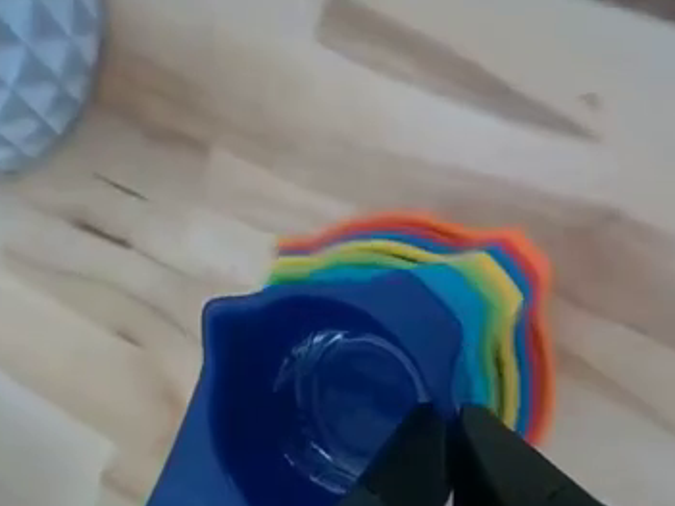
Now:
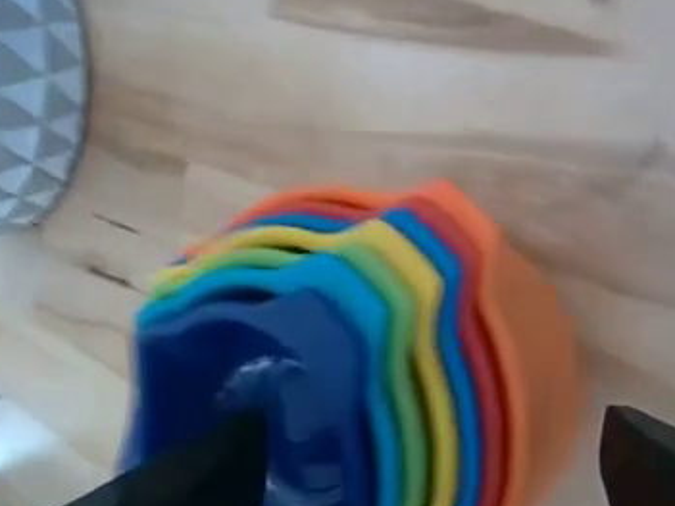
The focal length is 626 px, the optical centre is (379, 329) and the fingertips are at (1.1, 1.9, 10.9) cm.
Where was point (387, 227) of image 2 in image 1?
[489, 258]
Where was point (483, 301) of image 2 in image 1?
[537, 312]
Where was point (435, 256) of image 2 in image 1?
[518, 281]
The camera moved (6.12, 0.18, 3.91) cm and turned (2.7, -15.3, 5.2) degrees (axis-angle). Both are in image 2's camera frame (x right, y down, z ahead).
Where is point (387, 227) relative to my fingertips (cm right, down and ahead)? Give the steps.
Match in image 1: (489, 258)
Lens distortion: small
Corrected for the turn = (489, 258) rotated by (-2.7, 15.3, -5.2) degrees = (667, 265)
Shift in x = 667 - 387 = 280 px
Pixels from centre = 667 - 379 = 288 px
Depth = (focal length * move right - pixels from centre * move ahead) / shift = (626 * 6.12 - 288 * 3.91) / 280 = (3831.12 - 1126.08) / 280 = 2705.04 / 280 = 9.7 cm
Right of the camera = (x - centre x) * depth / focal length = (387 - 379) * 9.7 / 626 = 0.1 cm
Down from the camera = (y - centre y) * depth / focal length = (227 - 329) * 9.7 / 626 = -1.6 cm
Offset = (right, down, depth) - fingertips = (0.1, -1.6, 9.7) - (1.1, 1.9, 10.9) = (-1.0, -3.5, -1.2) cm
Between the fingers? no
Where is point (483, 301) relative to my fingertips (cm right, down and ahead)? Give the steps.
Match in image 1: (537, 312)
Lens distortion: small
Corrected for the turn = (537, 312) rotated by (-2.7, 15.3, -5.2) degrees = (731, 317)
Shift in x = 731 - 483 = 248 px
Pixels from centre = 731 - 379 = 352 px
Depth = (focal length * move right - pixels from centre * move ahead) / shift = (626 * 6.12 - 352 * 3.91) / 248 = (3831.12 - 1376.32) / 248 = 2454.8 / 248 = 9.9 cm
Right of the camera = (x - centre x) * depth / focal length = (483 - 379) * 9.9 / 626 = 1.6 cm
Down from the camera = (y - centre y) * depth / focal length = (301 - 329) * 9.9 / 626 = -0.4 cm
Offset = (right, down, depth) - fingertips = (1.6, -0.4, 9.9) - (1.1, 1.9, 10.9) = (0.5, -2.3, -1.0) cm
Between the fingers? no
